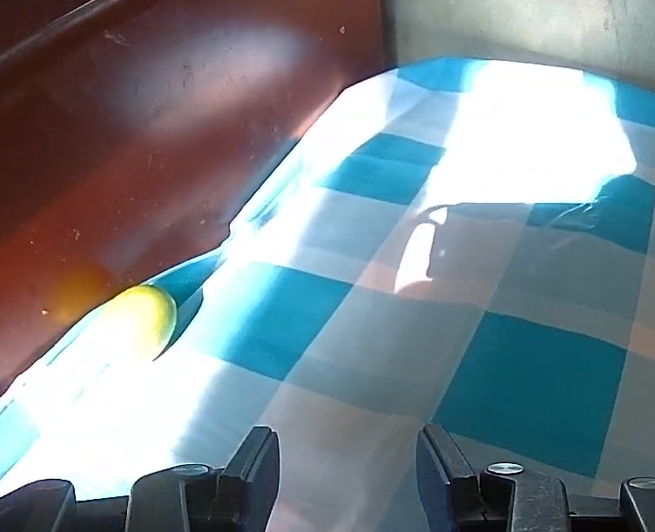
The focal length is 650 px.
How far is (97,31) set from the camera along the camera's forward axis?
20.5cm

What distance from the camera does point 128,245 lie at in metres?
0.25

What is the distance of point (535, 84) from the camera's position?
360 mm

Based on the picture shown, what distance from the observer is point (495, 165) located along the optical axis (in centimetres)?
31.5

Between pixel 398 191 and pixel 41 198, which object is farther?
pixel 398 191

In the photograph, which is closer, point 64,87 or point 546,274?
point 64,87

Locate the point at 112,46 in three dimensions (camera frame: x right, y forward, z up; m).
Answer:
(-0.076, 0.213, 0.078)

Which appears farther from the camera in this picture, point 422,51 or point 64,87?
point 422,51

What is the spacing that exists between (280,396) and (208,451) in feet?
0.10

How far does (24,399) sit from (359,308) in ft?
0.43

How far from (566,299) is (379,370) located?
0.08 metres

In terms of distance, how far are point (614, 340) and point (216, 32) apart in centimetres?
20.2

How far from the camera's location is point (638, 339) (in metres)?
0.22

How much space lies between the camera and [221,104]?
0.922ft

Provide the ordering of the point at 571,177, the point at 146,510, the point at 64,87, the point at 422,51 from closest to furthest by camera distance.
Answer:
1. the point at 146,510
2. the point at 64,87
3. the point at 571,177
4. the point at 422,51

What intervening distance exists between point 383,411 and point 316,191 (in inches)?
5.42

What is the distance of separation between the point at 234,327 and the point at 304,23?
0.540ft

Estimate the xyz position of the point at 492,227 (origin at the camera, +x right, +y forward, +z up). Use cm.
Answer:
(7.2, 27.9, 1.7)

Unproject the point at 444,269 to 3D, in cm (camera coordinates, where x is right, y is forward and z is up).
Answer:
(4.8, 26.2, -0.1)

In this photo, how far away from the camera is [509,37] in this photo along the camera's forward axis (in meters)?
0.38

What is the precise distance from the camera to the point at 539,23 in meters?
0.36

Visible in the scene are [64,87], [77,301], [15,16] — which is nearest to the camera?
[15,16]

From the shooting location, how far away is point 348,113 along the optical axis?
360 millimetres
